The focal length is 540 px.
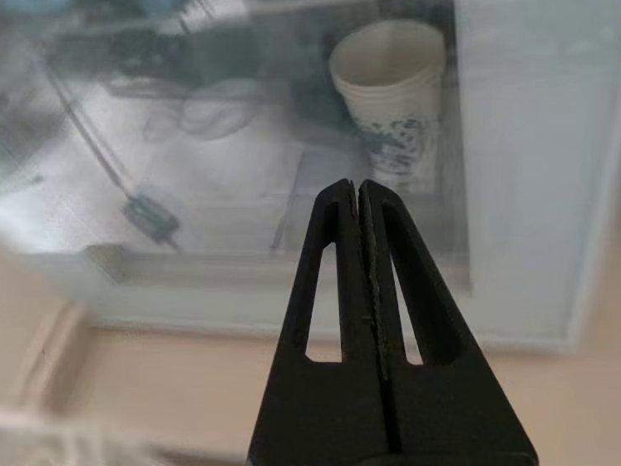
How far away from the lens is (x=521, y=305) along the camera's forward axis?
0.330 m

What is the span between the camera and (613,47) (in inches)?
7.32

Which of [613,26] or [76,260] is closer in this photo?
[613,26]

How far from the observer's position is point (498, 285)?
1.044 ft

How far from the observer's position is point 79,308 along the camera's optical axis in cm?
47.0

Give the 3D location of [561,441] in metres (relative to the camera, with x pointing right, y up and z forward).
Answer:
(0.158, -0.131, 0.338)

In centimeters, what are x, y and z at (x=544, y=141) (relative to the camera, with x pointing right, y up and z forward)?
(10.0, 3.9, 22.8)

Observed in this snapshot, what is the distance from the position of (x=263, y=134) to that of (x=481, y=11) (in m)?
0.260

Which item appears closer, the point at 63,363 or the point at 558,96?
the point at 558,96

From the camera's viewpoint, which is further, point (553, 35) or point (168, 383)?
point (168, 383)

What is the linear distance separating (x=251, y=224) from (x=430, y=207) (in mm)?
144

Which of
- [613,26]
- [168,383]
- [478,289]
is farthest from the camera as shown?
[168,383]

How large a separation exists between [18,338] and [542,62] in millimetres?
495

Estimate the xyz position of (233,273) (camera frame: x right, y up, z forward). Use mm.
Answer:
(-56, -28, 387)

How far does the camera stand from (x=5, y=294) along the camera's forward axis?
0.543 m

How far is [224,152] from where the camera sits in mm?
430

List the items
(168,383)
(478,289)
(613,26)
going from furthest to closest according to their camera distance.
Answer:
(168,383) → (478,289) → (613,26)

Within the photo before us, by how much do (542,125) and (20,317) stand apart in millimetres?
494

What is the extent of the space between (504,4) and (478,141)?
66 mm

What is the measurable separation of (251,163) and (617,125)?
11.09 inches

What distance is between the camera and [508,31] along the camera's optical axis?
193mm

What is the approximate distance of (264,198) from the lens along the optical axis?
44.4 centimetres

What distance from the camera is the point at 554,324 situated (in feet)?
1.119
